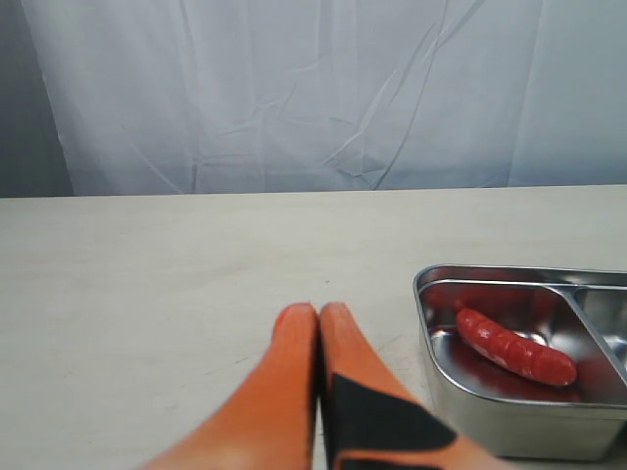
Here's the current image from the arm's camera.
Input: width of the sausage at (543, 364)?
Output: Edge to edge, the sausage at (543, 364) spans 0.028 m.
